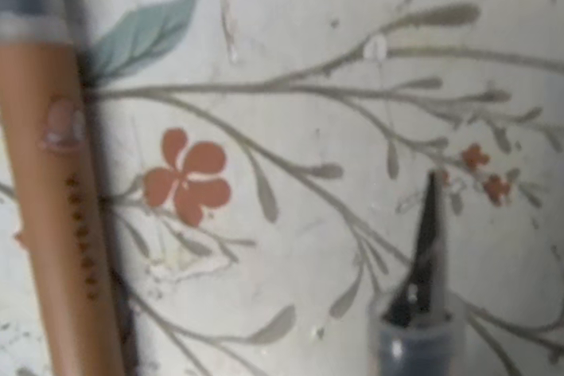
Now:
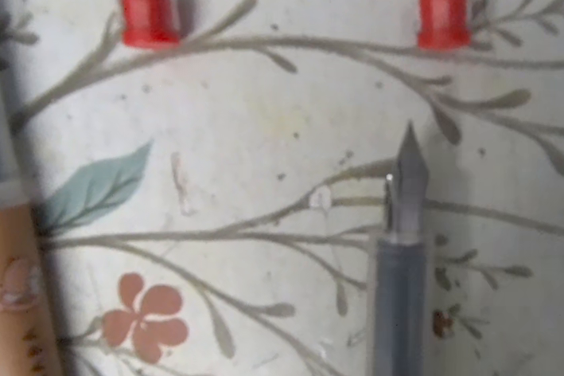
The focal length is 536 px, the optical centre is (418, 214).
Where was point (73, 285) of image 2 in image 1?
[116, 140]
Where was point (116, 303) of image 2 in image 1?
[159, 160]
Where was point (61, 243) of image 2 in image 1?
[105, 94]
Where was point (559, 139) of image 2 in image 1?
out of view
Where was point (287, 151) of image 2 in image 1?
out of view
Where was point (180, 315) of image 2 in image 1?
[224, 174]
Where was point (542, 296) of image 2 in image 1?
out of view
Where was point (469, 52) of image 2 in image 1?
out of view
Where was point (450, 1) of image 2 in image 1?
out of view
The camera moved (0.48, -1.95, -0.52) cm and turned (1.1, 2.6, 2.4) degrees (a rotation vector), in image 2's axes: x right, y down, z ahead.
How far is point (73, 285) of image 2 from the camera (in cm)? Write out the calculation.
Same point in image 1: (116, 140)
Lens distortion: small
Without the rotation = (116, 140) rotated by (-1.1, -2.6, -2.4) degrees = (81, 162)
Disparity in y = 162 - 285 = -123 px
Pixels from centre = 162 - 214 = -52 px
Depth = (focal length · move down - pixels from centre · move ahead) / disparity = (536 · (-1.95) - (-52) · (-0.52)) / (-123) = (-1045.2 - 27.04) / (-123) = -1072.24 / (-123) = 8.7 cm
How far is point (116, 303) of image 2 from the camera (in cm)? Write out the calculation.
Same point in image 1: (159, 160)
Lens distortion: small, but non-square pixels can throw off triangulation
Depth ≈ 9.5 cm
